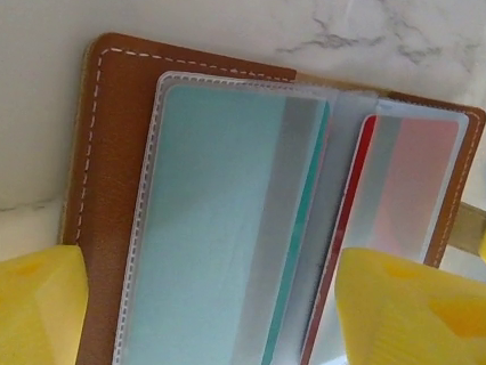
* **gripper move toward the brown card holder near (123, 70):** left 1.8 centimetres, up 4.0 centimetres, forward 1.4 centimetres
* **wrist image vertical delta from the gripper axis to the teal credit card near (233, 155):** up 1.5 centimetres
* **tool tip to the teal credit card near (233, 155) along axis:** 2.2 centimetres
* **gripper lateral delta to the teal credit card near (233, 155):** right 0.5 centimetres
